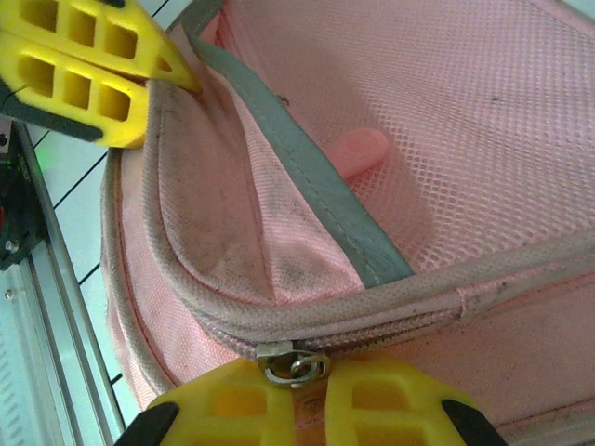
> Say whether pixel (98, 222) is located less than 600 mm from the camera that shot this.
Yes.
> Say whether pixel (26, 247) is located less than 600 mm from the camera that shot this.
Yes.
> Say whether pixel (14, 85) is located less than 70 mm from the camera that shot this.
No.
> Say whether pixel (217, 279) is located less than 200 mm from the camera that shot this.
Yes.
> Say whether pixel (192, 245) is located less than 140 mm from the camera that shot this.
Yes.
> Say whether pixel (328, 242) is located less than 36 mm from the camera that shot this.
No.
